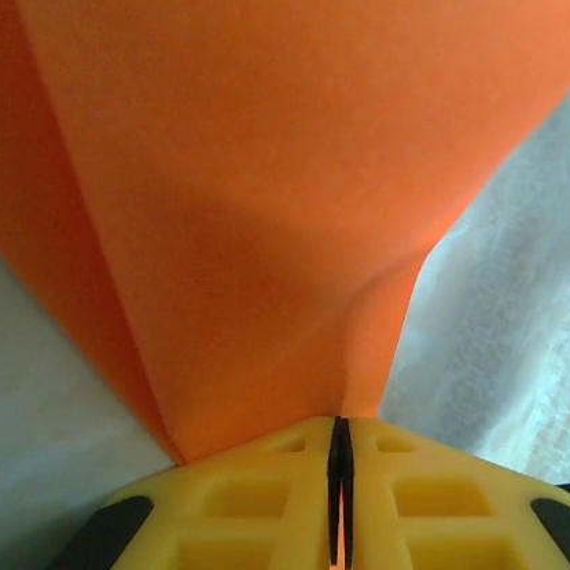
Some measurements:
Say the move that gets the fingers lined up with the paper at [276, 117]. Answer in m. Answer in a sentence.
Aligning the claw with the paper at [276, 117] in the gripper's frame takes 0.008 m left and 0.057 m up.
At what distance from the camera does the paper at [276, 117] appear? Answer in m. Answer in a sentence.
From where the picture was taken, the paper at [276, 117] is about 0.065 m away.
